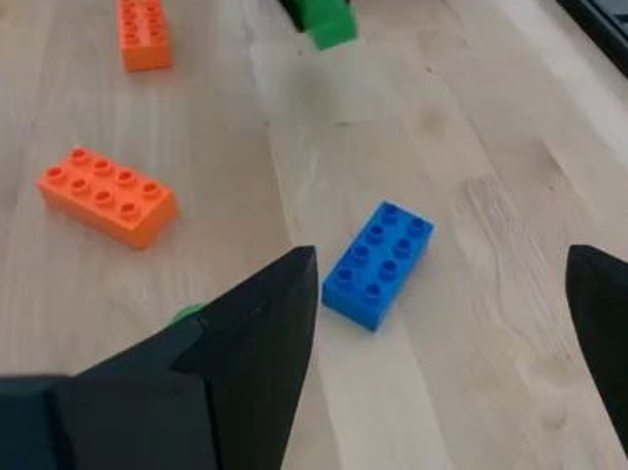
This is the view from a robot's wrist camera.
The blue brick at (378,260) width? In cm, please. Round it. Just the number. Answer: 3
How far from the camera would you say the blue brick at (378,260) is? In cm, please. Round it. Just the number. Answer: 27
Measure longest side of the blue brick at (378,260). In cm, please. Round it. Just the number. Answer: 6
